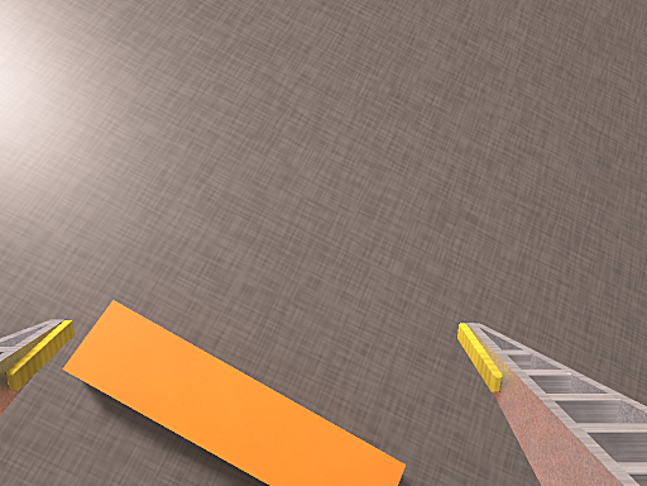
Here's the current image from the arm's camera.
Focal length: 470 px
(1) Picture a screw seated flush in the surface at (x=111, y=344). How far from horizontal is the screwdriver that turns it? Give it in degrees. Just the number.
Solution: 90
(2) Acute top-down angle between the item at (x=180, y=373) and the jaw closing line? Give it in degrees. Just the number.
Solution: 27
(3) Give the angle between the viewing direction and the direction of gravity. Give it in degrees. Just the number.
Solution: 23
